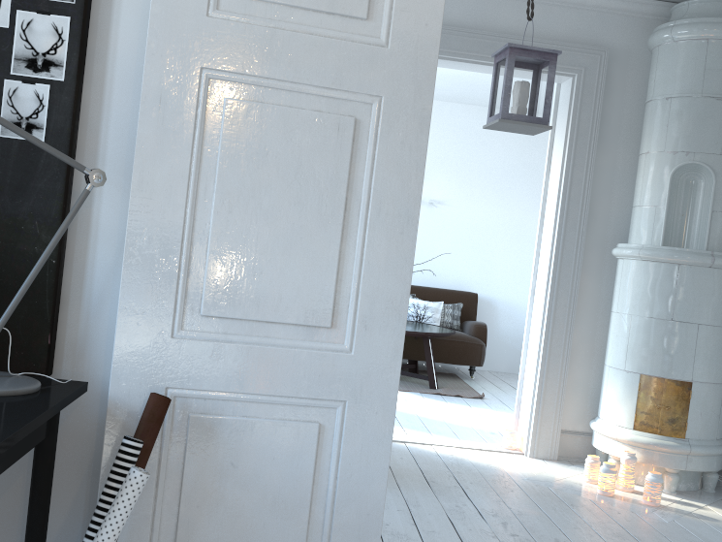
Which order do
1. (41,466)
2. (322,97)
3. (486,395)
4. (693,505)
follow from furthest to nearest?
(486,395) → (693,505) → (322,97) → (41,466)

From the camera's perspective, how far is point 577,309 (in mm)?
5273

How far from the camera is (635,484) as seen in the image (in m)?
4.84

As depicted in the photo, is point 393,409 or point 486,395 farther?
point 486,395

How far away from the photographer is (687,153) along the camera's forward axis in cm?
475

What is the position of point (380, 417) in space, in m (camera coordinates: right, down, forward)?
(0.05, 0.35, 2.04)

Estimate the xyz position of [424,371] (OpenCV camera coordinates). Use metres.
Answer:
(0.64, 1.01, 8.58)

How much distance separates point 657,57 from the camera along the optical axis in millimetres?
4964

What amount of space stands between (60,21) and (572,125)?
12.4 feet

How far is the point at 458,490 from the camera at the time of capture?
14.0 ft

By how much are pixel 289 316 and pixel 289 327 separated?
1.1 inches

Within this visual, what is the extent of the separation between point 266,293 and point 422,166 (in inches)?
18.6

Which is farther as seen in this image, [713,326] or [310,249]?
[713,326]

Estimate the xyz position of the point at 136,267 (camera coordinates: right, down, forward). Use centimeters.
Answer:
(-50, -1, 189)

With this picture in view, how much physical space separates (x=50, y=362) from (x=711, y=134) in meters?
3.90

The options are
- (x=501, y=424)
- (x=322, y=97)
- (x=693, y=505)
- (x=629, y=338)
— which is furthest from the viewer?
(x=501, y=424)

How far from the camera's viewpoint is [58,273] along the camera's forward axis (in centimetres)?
201

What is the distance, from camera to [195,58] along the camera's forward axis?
190 cm

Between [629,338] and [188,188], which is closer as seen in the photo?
[188,188]

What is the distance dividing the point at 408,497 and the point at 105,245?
95.4 inches

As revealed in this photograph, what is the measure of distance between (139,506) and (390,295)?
75 centimetres

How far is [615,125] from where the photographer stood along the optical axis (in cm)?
526

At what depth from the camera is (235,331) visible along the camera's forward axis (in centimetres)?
196
